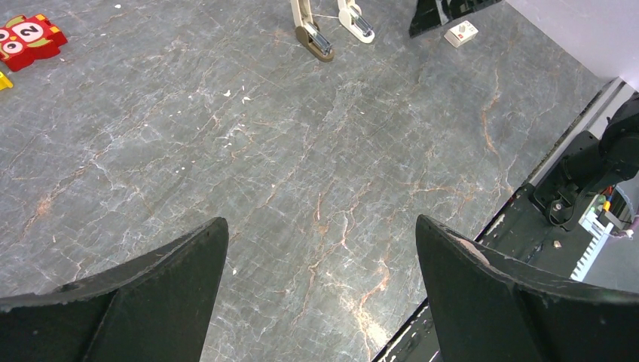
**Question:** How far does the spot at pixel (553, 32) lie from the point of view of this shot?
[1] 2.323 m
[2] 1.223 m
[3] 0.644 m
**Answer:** [3]

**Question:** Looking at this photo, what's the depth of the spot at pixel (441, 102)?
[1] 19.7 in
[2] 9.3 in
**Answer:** [1]

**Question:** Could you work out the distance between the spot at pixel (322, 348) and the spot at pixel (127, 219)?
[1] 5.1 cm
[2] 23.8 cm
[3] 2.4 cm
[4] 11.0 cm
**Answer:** [2]

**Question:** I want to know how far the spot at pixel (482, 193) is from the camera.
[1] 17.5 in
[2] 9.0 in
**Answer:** [1]

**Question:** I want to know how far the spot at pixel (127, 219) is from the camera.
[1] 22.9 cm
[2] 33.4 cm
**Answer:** [2]

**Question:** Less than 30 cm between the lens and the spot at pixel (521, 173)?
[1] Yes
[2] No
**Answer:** [2]

